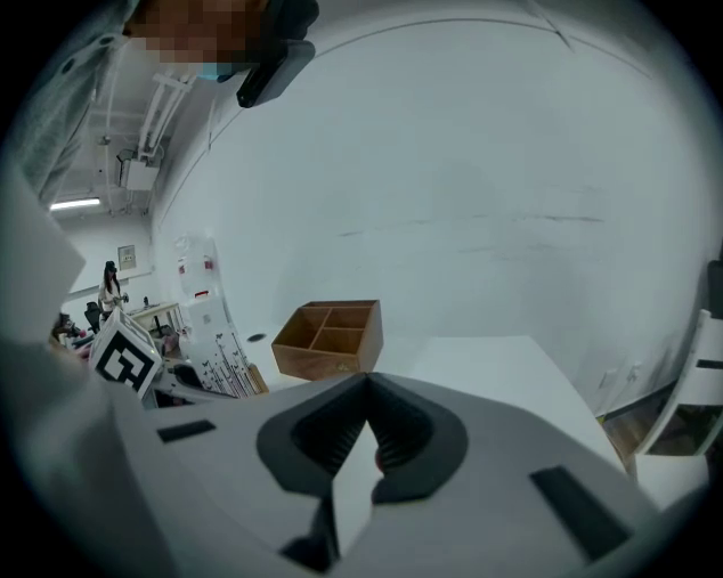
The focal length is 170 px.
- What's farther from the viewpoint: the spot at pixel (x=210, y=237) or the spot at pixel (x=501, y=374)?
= spot at pixel (x=210, y=237)
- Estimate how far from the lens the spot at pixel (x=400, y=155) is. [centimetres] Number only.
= 52.1
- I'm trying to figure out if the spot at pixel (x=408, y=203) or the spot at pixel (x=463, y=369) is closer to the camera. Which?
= spot at pixel (x=463, y=369)
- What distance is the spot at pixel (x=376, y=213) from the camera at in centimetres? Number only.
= 60.3
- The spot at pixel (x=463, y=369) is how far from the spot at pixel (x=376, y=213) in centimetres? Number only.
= 55.6
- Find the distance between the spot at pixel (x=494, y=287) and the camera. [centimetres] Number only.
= 50.4
